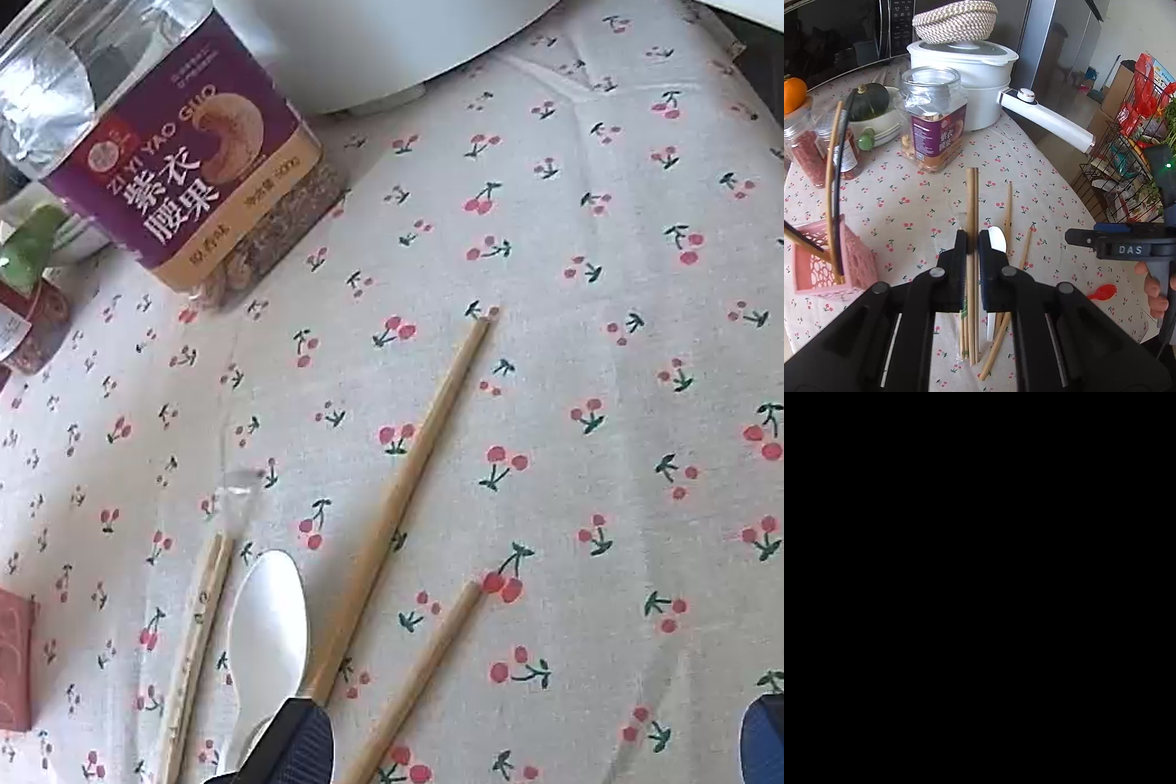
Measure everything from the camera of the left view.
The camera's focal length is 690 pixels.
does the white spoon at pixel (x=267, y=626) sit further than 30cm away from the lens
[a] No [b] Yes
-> [a]
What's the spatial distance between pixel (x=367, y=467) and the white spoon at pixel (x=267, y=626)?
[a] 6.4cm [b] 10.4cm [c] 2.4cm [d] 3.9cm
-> [a]
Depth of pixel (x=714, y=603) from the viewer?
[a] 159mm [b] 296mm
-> [a]
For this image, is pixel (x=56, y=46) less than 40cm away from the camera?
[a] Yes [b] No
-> [a]
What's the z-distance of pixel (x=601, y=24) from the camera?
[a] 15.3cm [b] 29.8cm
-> [b]
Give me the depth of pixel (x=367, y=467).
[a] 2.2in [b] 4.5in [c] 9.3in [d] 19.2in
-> [c]
